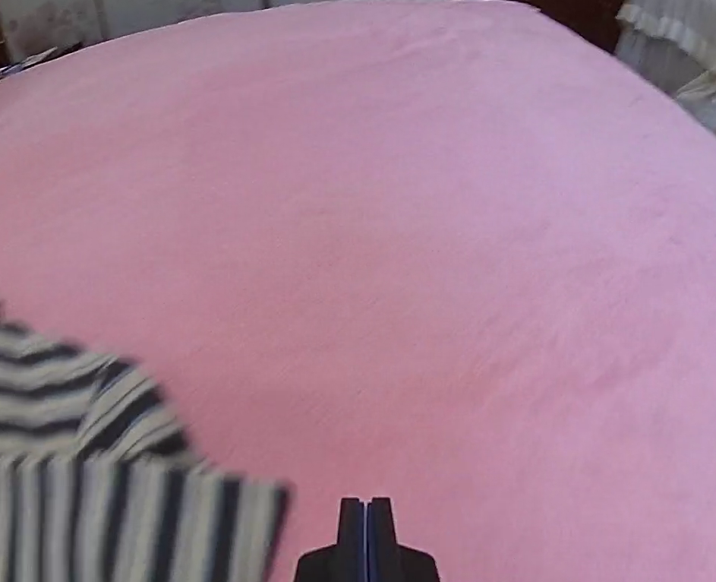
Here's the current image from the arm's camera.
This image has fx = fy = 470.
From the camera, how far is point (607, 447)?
15.5 centimetres.
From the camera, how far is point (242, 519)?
13.5 centimetres.
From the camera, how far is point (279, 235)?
25.7 centimetres.
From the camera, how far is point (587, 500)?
14.0 centimetres.
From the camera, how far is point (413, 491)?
14.8 centimetres.
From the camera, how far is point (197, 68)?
59.8 centimetres.
